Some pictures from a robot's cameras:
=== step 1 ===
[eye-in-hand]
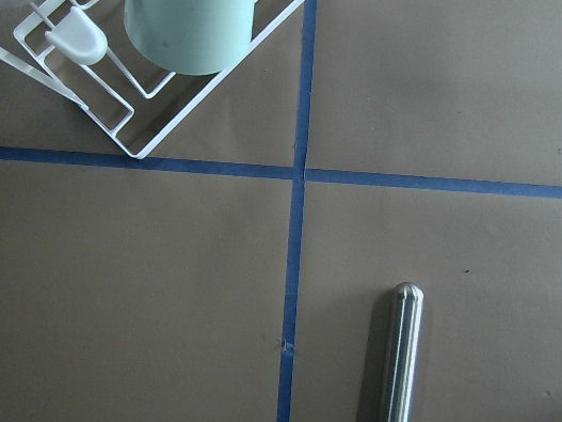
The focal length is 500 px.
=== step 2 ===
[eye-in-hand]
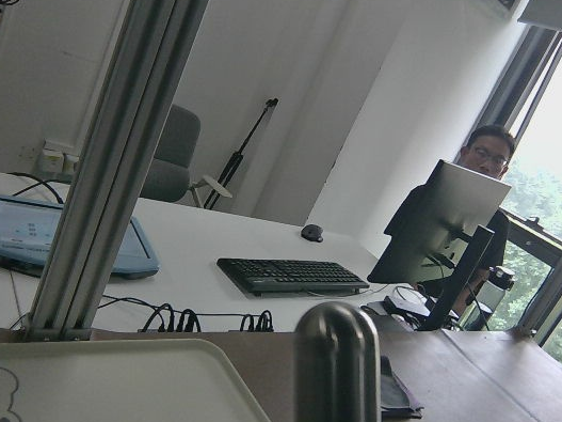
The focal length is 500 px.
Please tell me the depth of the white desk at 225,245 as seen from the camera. 1.309 m.
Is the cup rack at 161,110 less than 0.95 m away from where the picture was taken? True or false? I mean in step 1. True.
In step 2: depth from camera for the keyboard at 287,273 1.234 m.
